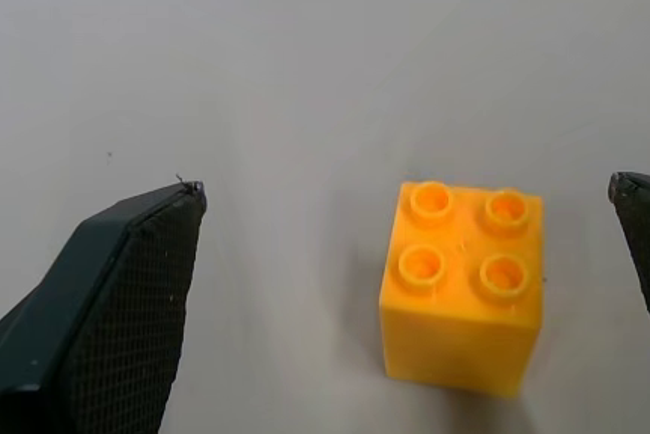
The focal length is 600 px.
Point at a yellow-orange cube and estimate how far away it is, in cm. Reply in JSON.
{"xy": [464, 284], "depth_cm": 12.0}
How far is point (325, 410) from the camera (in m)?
0.134
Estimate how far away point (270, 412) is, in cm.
13.4
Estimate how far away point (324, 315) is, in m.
0.150
